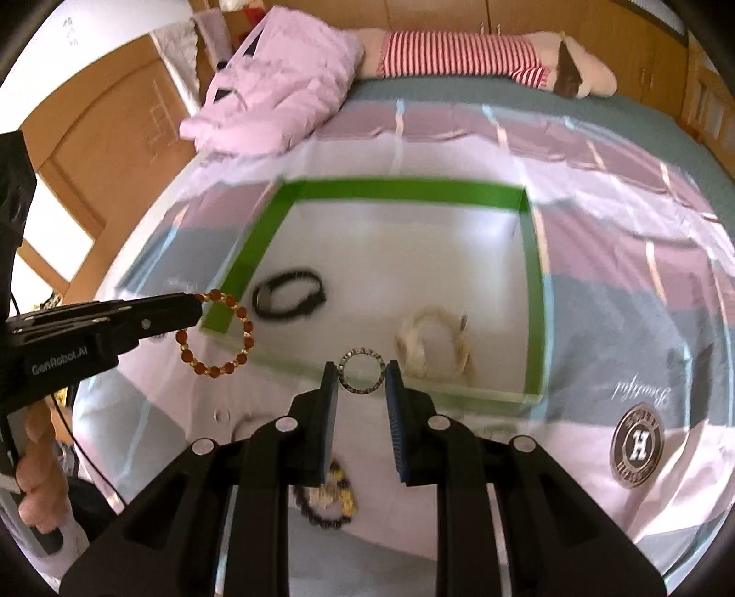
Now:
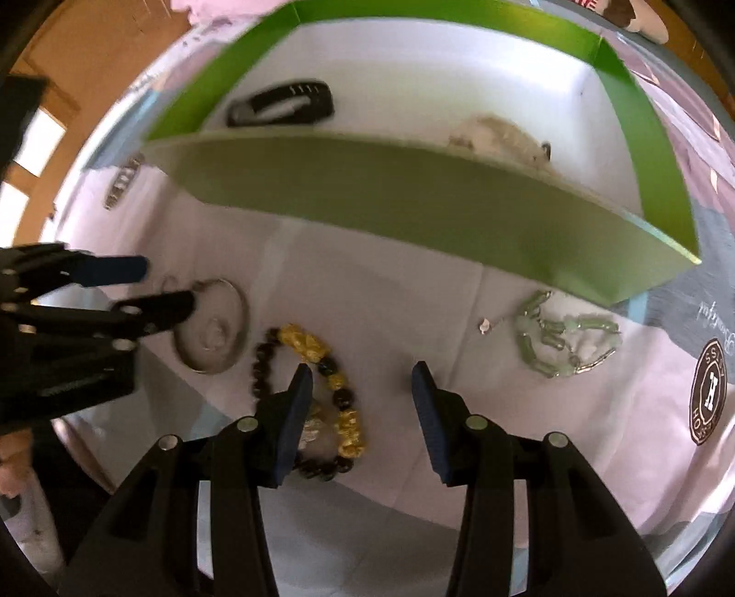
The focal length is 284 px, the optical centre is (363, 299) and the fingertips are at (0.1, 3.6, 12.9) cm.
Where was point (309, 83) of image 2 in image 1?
[306, 273]
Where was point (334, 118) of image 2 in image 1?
[326, 304]
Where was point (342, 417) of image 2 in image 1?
[343, 493]
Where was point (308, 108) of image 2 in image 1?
[307, 302]
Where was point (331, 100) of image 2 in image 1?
[323, 291]
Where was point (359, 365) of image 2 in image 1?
[352, 464]
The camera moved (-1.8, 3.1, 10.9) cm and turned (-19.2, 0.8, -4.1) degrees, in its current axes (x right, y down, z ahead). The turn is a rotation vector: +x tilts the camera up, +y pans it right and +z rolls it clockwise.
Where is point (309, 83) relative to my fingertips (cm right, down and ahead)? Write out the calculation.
In image 1: (306, 273)
Lens distortion: too large to triangulate
Depth ≈ 16.6 cm
Right of the camera ≈ -4.1 cm
Down from the camera ≈ -16.3 cm
Offset = (right, down, depth) - fingertips = (-4.1, -16.3, 16.6) - (0.1, 3.6, 12.9) = (-4.2, -19.9, 3.7) cm
Between the fingers? no
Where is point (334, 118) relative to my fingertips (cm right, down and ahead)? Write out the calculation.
In image 1: (326, 304)
Lens distortion: too large to triangulate
Depth ≈ 17.0 cm
Right of the camera ≈ -2.1 cm
Down from the camera ≈ -12.8 cm
Offset = (right, down, depth) - fingertips = (-2.1, -12.8, 17.0) - (0.1, 3.6, 12.9) = (-2.2, -16.4, 4.1) cm
Between the fingers? no
